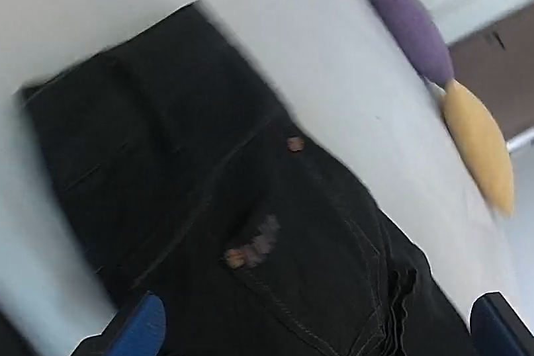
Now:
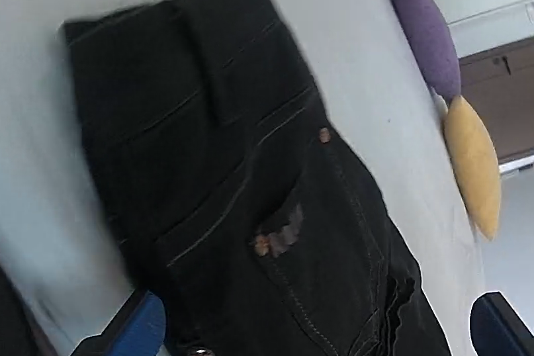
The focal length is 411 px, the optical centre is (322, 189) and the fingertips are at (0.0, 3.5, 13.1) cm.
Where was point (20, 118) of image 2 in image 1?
out of view
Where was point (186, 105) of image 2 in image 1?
[131, 142]
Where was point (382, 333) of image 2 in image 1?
[388, 326]
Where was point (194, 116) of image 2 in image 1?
[141, 150]
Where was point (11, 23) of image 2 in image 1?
out of view
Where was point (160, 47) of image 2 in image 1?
[101, 94]
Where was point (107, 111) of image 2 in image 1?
[63, 159]
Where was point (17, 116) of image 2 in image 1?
out of view
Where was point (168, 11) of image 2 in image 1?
[104, 60]
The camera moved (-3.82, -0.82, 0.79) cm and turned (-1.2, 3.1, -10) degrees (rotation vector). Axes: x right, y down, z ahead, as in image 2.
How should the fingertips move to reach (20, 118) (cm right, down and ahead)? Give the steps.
Match in image 1: out of view, so can't triangulate
Estimated depth ≈ 14.6 cm
Right of the camera ≈ -13.6 cm
Down from the camera ≈ -3.2 cm
Offset = (right, down, depth) - fingertips = (-13.6, -3.2, 14.6) - (0.0, 3.5, 13.1) = (-13.6, -6.7, 1.5) cm
If I closed now, would that point be between the fingertips? no
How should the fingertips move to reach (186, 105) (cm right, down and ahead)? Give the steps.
Match in image 1: (131, 142)
Lens distortion: too large to triangulate
Estimated depth ≈ 19.5 cm
Right of the camera ≈ -6.8 cm
Down from the camera ≈ -4.2 cm
Offset = (right, down, depth) - fingertips = (-6.8, -4.2, 19.5) - (0.0, 3.5, 13.1) = (-6.8, -7.7, 6.4) cm
If I closed now, would that point be between the fingertips? no
